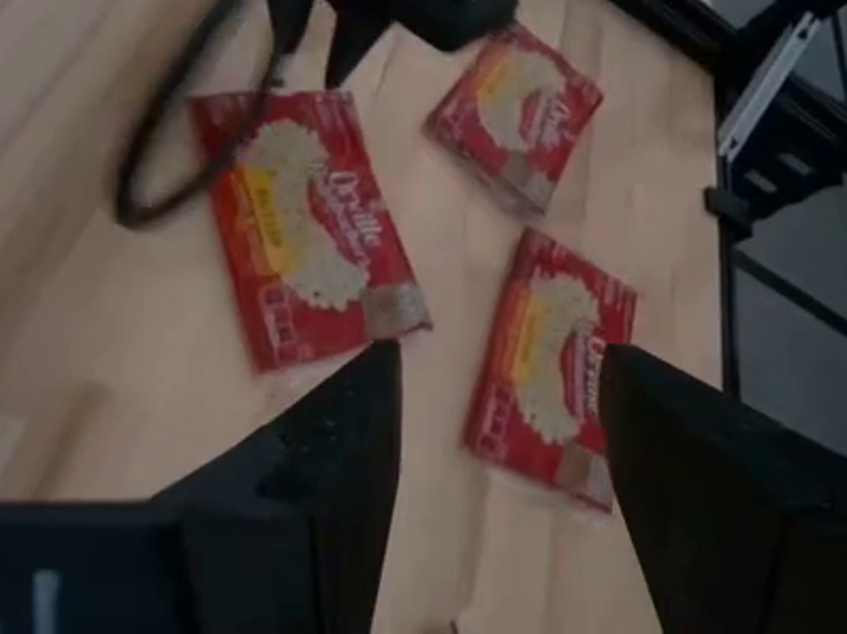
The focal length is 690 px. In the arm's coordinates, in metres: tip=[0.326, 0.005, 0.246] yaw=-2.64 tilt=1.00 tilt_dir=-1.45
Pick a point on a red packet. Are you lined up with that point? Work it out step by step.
Red packet: pixel (325, 284)
Going straight down, the gripper lands at: (180, 565)
Gap right in the picture ≈ 0.048 m
Gap up in the picture ≈ 0.145 m
Picture right, in the arm's axes = (cos(yaw), sin(yaw)) = (cos(-2.64), sin(-2.64)) = (-0.877, -0.481)
Picture up, in the arm's axes = (-sin(yaw), cos(yaw)) = (0.481, -0.877)
Move = gap right × picture right + gap up × picture up = 0.048 × (-0.877, -0.481) + 0.145 × (0.481, -0.877) = (0.028, -0.150) m
Goal = tip + move = (0.326, 0.005) + (0.028, -0.150) = (0.354, -0.145) m
Distance to move = √(0.028² + (-0.150)²) = 0.153 m
Lined up (within 0.02 m)? 0.153 ≥ 0.02, so no
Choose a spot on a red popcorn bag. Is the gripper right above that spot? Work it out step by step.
Red popcorn bag: pixel (510, 118)
Going straight down, the gripper lands at: (180, 565)
Gap right in the picture ≈ 0.171 m
Gap up in the picture ≈ 0.312 m
Picture right, in the arm's axes = (cos(yaw), sin(yaw)) = (cos(-2.64), sin(-2.64)) = (-0.877, -0.481)
Picture up, in the arm's axes = (-sin(yaw), cos(yaw)) = (0.481, -0.877)
Move = gap right × picture right + gap up × picture up = 0.171 × (-0.877, -0.481) + 0.312 × (0.481, -0.877) = (0.000, -0.356) m
Goal = tip + move = (0.326, 0.005) + (0.000, -0.356) = (0.326, -0.351) m
Distance to move = √(0.000² + (-0.356)²) = 0.356 m
Lined up (within 0.02 m)? 0.356 ≥ 0.02, so no
